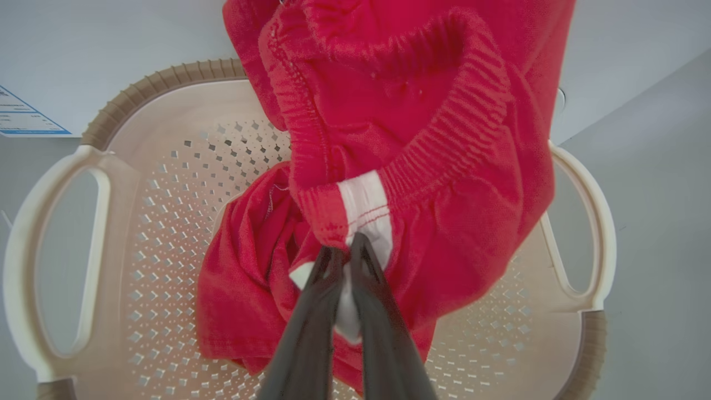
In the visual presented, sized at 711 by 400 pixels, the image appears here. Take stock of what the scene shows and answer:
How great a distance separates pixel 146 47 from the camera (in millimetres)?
167

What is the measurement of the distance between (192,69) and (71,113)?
14.3cm

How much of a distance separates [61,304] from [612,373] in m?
0.61

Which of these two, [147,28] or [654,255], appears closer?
[147,28]

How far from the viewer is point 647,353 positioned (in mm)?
332

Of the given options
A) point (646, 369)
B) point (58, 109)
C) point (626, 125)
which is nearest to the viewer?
point (58, 109)

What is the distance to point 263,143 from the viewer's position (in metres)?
0.22

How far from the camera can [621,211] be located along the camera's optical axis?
39.2 centimetres

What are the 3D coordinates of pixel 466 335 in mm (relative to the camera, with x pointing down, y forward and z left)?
(85, 191, -77)

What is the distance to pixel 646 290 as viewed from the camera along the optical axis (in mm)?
361

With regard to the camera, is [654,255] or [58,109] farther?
[654,255]

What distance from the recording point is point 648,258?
14.86 inches

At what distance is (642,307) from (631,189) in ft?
0.59

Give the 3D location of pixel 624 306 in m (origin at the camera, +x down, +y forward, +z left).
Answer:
(0.121, 0.347, -0.355)

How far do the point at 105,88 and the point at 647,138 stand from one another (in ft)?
2.43

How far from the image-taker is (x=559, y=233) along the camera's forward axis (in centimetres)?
36.5

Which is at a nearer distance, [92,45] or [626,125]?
[92,45]

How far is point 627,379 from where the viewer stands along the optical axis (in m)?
0.32

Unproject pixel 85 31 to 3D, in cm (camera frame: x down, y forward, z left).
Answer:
(-11.1, 15.1, 16.4)

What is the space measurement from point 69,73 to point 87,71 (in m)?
0.01

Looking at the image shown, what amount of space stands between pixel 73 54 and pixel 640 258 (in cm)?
65.3

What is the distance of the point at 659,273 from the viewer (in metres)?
0.37

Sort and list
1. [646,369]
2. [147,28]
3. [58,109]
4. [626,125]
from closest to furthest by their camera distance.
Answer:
[147,28] < [58,109] < [646,369] < [626,125]
